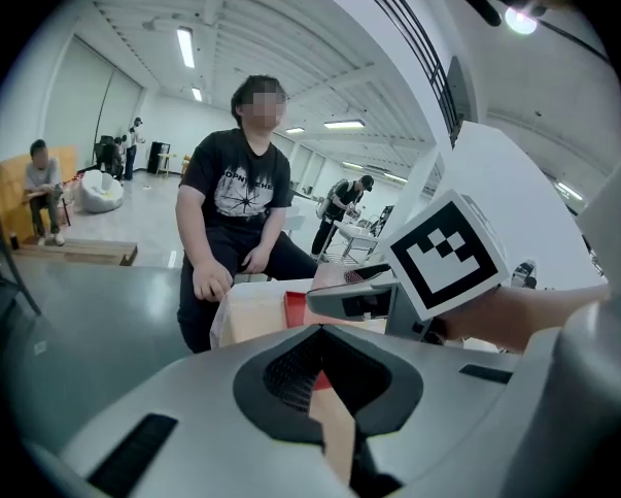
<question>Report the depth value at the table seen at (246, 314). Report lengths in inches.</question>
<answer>10</answer>
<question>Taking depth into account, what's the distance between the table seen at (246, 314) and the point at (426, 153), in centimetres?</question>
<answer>318</answer>
